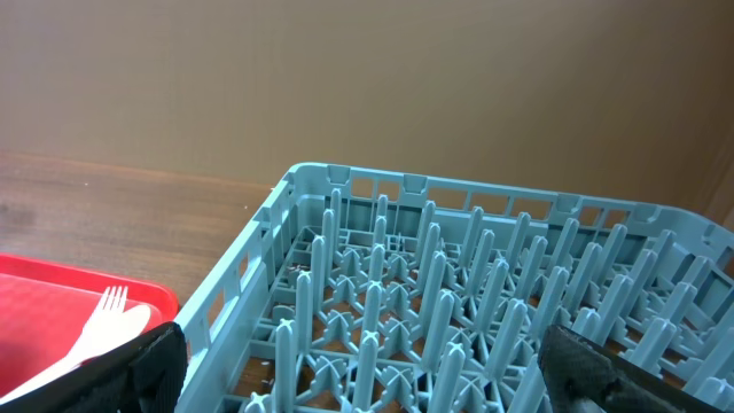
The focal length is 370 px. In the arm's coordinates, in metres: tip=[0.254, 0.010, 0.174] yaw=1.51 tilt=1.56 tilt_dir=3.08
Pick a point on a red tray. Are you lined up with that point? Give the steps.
Red tray: pixel (49, 291)
Where the gripper would land if lowered vertically: below the image
Gap right in the image ≈ -0.286 m
Gap up in the image ≈ 0.212 m
Image right, in the arm's axes = (cos(yaw), sin(yaw)) = (cos(1.51), sin(1.51)) = (0.061, 0.998)
Image up, in the arm's axes = (-sin(yaw), cos(yaw)) = (-0.998, 0.061)
Move = gap right × image right + gap up × image up = -0.286 × (0.061, 0.998) + 0.212 × (-0.998, 0.061) = (-0.229, -0.272) m
New position = tip + move = (0.254, 0.010) + (-0.229, -0.272) = (0.025, -0.262) m
Length of the move = √((-0.229)² + (-0.272)²) = 0.356 m
Lined up (within 0.02 m)? 0.356 ≥ 0.02, so no
